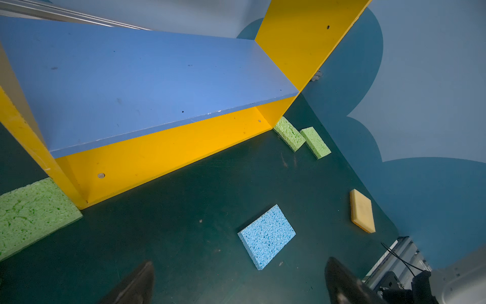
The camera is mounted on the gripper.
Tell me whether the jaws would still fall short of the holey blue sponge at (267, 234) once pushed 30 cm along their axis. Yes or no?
No
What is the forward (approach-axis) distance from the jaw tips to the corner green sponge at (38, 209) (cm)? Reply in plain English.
Measured along the approach axis, the fingertips are short of the corner green sponge at (38, 209) by 12.4 cm.
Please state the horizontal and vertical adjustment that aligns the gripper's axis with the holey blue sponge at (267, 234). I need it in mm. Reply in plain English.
The alignment correction needed for the holey blue sponge at (267, 234) in the tool frame is 63 mm right and 191 mm down.
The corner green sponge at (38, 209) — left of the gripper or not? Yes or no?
Yes
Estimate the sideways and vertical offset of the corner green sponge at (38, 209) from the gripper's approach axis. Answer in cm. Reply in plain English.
The alignment correction needed for the corner green sponge at (38, 209) in the end effector's frame is 27.0 cm left and 6.3 cm down.
